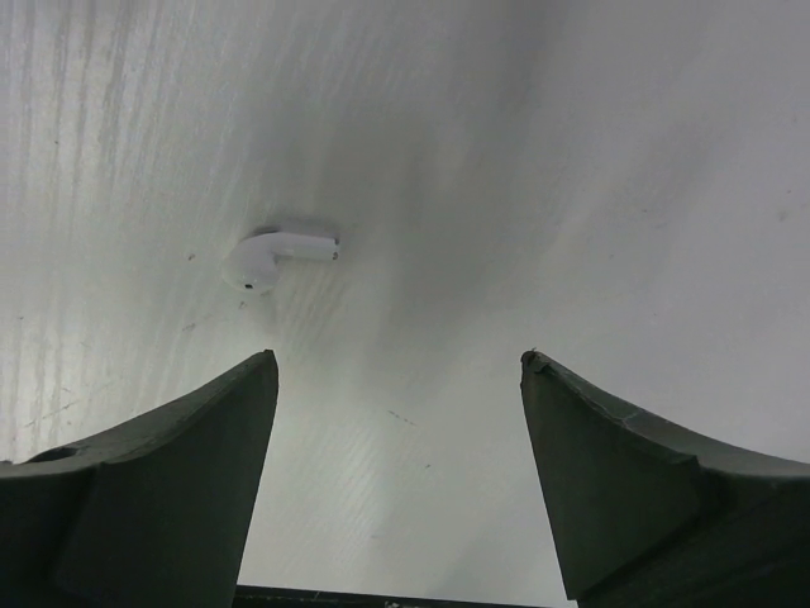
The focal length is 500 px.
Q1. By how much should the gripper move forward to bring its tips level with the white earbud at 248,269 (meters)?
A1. 0.018 m

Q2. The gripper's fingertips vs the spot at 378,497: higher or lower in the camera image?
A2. Higher

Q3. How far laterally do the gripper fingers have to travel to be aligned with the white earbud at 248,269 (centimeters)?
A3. Left: 4.4 cm

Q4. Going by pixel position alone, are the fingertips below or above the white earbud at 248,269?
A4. Below

